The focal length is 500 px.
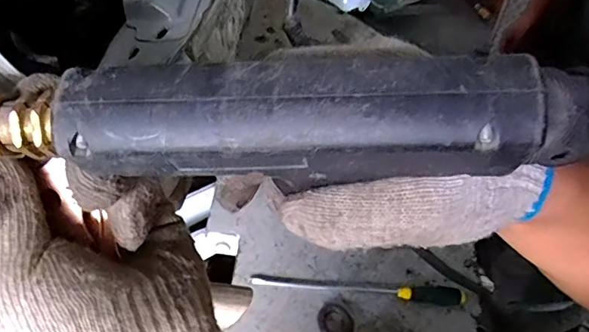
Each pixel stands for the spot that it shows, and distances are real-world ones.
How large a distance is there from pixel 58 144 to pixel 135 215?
5.4cm

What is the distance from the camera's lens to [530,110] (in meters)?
0.159

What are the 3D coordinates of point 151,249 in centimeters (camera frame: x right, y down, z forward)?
(-6.6, 3.8, 23.1)

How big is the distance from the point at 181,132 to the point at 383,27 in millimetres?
2702

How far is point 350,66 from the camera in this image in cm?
17.1

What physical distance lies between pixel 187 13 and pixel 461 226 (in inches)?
12.07

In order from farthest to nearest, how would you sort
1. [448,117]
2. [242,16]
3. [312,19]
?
[312,19] > [242,16] > [448,117]

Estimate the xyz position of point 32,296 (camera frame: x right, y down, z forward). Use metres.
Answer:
(-0.097, 0.048, 0.186)

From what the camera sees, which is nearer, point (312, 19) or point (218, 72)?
point (218, 72)

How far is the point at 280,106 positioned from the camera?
16.7 cm

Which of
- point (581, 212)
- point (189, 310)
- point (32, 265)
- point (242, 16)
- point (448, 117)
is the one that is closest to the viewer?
point (448, 117)

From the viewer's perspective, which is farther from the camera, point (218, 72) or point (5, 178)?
point (5, 178)

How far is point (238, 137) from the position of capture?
0.553 feet

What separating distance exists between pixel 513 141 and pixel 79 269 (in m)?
0.166

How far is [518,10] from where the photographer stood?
7.322ft

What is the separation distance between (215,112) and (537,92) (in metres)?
0.104

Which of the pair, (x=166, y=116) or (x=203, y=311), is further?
(x=203, y=311)

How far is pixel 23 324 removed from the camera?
0.607 feet

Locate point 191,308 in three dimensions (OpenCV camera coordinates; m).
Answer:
(-0.045, 0.063, 0.220)

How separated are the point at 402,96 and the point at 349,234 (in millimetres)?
64

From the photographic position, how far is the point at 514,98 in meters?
0.160

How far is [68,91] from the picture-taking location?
0.176 metres

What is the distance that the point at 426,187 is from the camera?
0.196m
